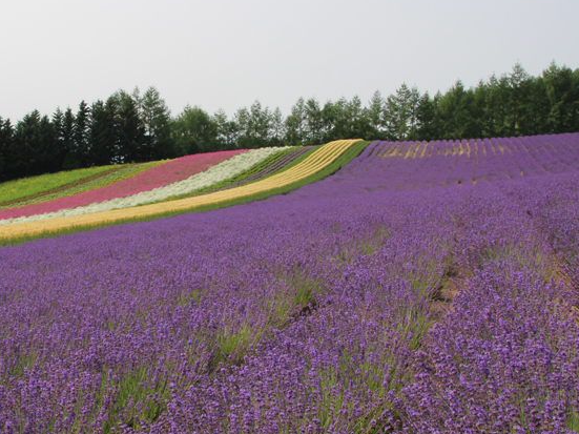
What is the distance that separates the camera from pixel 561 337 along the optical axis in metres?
2.66

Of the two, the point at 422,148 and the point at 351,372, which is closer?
the point at 351,372

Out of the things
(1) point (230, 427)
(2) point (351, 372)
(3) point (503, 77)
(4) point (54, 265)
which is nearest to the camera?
(1) point (230, 427)

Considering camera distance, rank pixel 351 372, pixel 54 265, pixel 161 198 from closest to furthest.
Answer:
1. pixel 351 372
2. pixel 54 265
3. pixel 161 198

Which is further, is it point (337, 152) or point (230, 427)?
point (337, 152)

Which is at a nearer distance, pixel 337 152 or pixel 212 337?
pixel 212 337

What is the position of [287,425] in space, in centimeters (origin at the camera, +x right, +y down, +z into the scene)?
(-1, 79, 186)

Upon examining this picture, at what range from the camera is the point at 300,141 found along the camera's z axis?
71.5 meters

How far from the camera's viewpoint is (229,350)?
3.16m

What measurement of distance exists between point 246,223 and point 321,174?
59.9 ft

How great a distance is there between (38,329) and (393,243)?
11.5 feet

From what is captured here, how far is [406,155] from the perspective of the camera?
3200 cm

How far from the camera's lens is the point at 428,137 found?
67458 millimetres

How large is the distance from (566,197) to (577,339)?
5.29 meters

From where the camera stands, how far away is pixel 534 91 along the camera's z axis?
2329 inches

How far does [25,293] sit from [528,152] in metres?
28.8

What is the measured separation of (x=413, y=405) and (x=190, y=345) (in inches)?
52.1

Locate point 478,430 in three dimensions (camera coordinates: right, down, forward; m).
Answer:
(0.62, 0.72, 1.77)

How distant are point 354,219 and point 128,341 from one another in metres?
5.30

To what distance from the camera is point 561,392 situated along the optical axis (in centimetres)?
201

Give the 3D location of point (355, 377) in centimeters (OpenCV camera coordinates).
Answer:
(31, 78, 244)

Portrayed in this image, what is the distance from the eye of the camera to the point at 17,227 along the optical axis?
1347 cm

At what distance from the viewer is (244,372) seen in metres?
2.37
